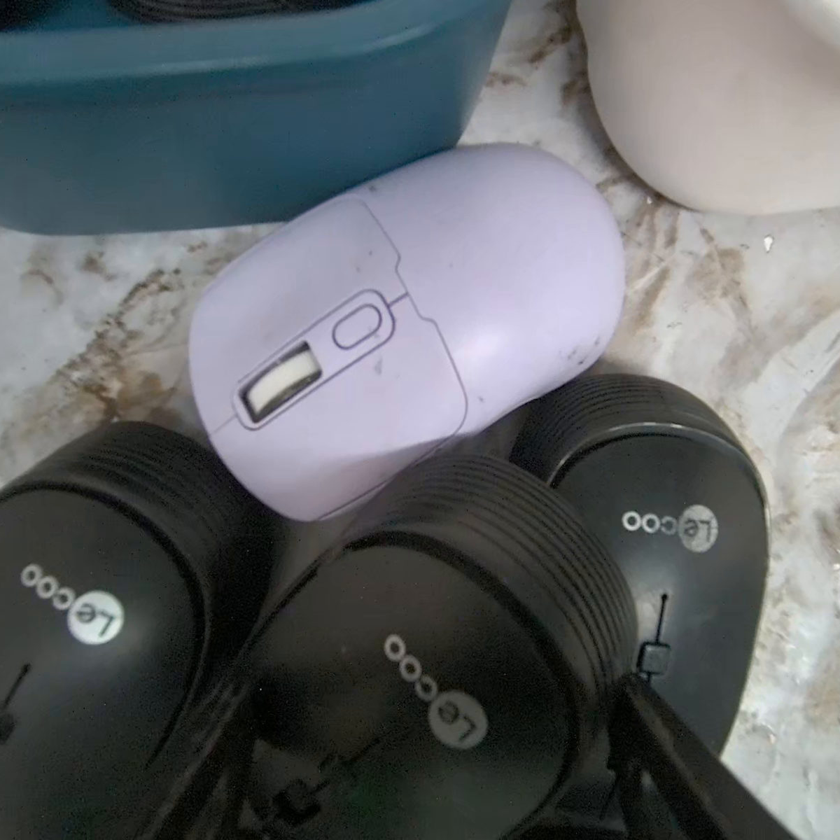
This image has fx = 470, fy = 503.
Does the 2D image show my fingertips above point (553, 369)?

No

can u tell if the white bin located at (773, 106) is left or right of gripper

Right

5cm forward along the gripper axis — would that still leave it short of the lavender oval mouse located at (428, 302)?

No

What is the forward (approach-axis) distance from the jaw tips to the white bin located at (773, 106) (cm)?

4.0cm

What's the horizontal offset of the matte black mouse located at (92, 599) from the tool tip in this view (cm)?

Left 6.2cm

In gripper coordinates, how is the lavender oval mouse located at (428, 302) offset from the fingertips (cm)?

Right 0.1cm, then up 6.9cm, then forward 2.9cm

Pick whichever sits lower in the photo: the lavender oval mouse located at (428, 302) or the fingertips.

The fingertips

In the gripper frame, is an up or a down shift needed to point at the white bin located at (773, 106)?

Up

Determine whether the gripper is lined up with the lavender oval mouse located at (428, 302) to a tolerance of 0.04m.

No

